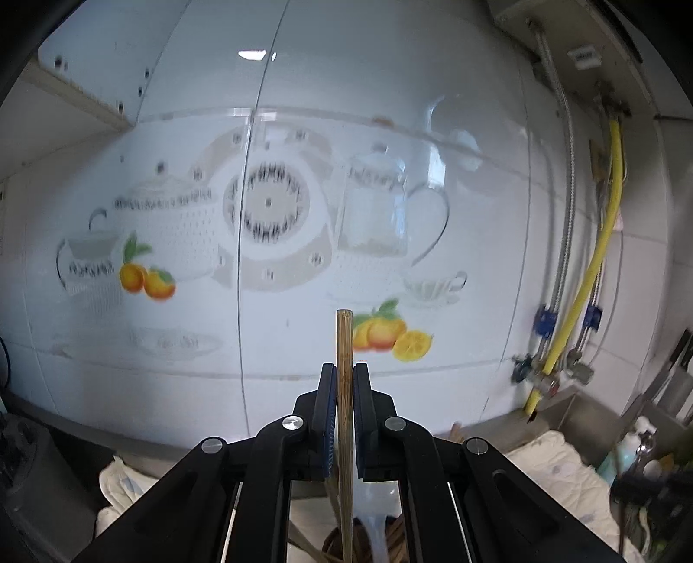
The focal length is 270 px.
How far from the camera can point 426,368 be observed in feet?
0.942

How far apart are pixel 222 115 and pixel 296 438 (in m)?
0.240

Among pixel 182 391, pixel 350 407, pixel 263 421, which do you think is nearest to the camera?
pixel 350 407

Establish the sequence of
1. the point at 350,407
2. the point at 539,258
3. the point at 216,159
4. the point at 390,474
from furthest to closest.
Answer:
1. the point at 539,258
2. the point at 216,159
3. the point at 350,407
4. the point at 390,474

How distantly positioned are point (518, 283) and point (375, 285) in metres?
0.201

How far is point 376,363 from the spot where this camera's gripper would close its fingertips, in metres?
0.143

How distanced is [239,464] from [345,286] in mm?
185

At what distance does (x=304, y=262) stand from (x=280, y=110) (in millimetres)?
139

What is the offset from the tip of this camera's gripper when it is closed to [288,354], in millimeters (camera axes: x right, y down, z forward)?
(-54, 15, 111)

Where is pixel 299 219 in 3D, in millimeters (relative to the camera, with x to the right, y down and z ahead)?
(-39, -67, 213)

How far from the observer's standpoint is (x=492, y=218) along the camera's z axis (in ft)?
0.851

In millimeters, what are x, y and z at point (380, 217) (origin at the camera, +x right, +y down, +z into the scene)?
(30, -74, 229)

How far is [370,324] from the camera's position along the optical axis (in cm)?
25.4

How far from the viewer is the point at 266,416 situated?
0.833 feet

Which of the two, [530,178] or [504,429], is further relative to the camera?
[504,429]

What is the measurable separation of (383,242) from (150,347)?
24.6 centimetres

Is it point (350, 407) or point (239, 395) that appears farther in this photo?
point (239, 395)

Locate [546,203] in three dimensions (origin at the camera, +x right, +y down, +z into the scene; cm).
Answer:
(27.8, -13.5, 27.7)

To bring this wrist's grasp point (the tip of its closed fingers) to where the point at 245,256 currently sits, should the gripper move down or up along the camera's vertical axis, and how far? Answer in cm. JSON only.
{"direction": "up", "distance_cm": 7.2}

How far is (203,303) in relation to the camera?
20.9 cm

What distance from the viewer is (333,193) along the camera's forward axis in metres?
0.213

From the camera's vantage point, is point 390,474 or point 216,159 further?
point 216,159

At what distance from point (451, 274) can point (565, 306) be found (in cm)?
26.1

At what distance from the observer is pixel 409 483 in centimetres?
5.7

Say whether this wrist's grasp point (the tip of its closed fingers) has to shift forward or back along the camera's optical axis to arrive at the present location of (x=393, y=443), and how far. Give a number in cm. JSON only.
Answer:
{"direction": "back", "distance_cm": 5.3}

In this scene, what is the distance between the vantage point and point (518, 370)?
32.9 cm

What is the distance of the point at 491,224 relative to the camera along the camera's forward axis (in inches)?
10.28
